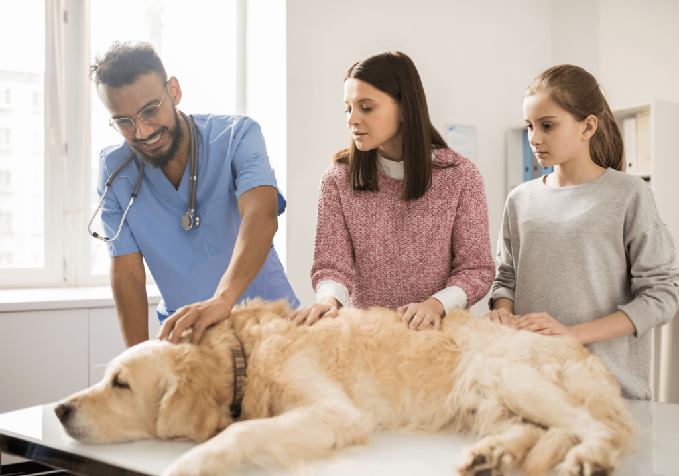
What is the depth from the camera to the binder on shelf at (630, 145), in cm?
338.5
